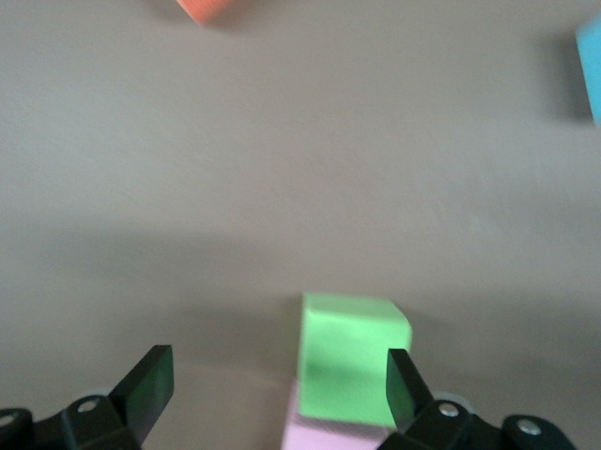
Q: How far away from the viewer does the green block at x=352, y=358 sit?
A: 196 mm
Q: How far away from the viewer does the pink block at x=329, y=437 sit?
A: 210 mm
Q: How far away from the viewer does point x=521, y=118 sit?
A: 253 mm
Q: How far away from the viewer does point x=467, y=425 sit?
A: 99 mm
